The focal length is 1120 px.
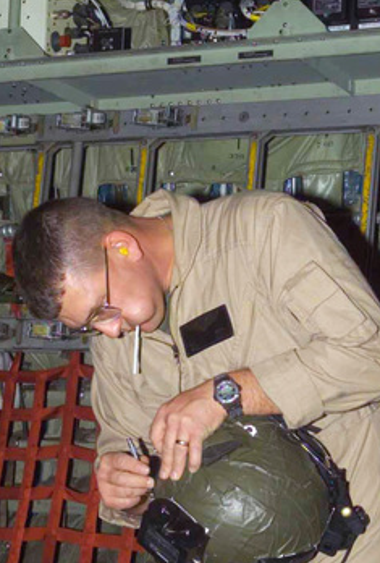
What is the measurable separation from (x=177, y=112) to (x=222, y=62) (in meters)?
0.54

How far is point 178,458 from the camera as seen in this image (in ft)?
8.78

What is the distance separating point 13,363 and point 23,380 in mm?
122

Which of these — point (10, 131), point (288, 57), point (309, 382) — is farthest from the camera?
point (10, 131)

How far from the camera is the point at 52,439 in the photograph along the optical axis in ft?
20.8

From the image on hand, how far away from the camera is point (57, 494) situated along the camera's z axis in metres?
5.64

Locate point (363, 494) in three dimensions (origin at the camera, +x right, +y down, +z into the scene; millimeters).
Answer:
(457, 561, 2945)

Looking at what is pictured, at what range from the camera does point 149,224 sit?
3.07m

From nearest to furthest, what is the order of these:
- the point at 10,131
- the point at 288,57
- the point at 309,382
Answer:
1. the point at 309,382
2. the point at 288,57
3. the point at 10,131

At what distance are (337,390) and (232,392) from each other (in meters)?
0.25

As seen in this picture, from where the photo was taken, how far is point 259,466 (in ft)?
9.19

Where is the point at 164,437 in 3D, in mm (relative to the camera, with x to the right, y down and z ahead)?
(-62, 374, 2680)

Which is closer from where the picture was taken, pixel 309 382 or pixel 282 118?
pixel 309 382

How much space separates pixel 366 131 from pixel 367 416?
284 centimetres

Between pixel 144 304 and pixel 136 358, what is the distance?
199 millimetres

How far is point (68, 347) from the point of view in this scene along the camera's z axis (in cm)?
568

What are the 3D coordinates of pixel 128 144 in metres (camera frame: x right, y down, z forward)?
(-0.35, -0.78, 6.49)

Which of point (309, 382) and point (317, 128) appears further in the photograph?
point (317, 128)

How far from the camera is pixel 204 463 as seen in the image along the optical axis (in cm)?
282

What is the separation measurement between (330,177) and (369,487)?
343 cm

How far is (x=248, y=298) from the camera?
3.01 m

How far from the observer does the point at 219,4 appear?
5.95 m

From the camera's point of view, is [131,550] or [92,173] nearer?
[131,550]
